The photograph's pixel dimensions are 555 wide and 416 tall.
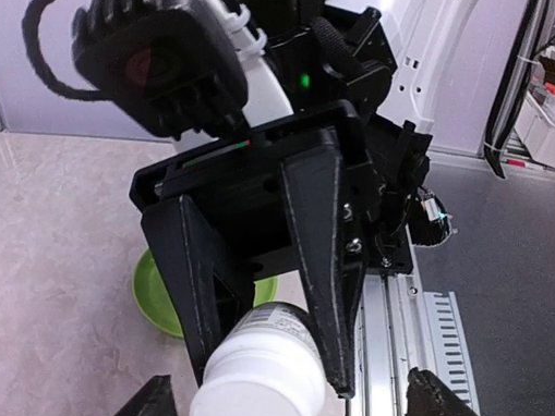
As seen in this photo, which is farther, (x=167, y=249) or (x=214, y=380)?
(x=167, y=249)

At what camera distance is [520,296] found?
40.2 cm

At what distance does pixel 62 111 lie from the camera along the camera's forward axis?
68.2 centimetres

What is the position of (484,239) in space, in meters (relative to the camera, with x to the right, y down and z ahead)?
(0.285, 0.044, 0.478)

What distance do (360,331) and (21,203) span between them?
19.08 inches

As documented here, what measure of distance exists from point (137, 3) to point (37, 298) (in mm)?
398

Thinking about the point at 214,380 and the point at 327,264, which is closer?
the point at 214,380

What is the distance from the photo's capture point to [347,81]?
21.1 cm

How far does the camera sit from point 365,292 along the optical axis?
0.41 meters

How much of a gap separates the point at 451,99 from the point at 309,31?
1.672 feet

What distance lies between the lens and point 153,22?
0.253ft

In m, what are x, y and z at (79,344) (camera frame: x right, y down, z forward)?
(-0.195, 0.134, 0.329)

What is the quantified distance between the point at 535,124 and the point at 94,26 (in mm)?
812

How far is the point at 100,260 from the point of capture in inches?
16.28

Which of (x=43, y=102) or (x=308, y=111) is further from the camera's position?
(x=43, y=102)

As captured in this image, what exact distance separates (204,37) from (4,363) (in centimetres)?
38.5

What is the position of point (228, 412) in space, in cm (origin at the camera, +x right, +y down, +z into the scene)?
(-1.1, 4.4, 7.4)

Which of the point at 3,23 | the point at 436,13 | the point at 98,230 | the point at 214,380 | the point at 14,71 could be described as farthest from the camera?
the point at 14,71

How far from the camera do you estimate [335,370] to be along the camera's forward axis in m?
0.10

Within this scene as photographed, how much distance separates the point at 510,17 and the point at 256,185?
602mm

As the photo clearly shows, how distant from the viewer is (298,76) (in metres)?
0.20

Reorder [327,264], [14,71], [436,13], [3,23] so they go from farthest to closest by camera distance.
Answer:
[14,71], [3,23], [436,13], [327,264]

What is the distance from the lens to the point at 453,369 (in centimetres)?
33.1
